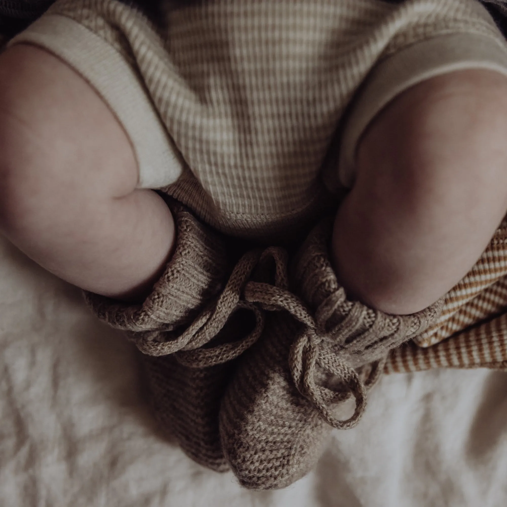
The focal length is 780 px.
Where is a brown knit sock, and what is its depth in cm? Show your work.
Location: (305, 369)
Endpoints: (246, 485), (331, 221)
Span in pixels = sqrt((331 - 246)^2 + (485 - 221)^2) = 277 px
True span ≈ 10.5 cm
Depth = focal length * true span / span in pixels = 780 * 10.5 / 277 = 29.6 cm
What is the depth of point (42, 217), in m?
0.259
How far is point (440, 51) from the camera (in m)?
0.247
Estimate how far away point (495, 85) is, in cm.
24.5
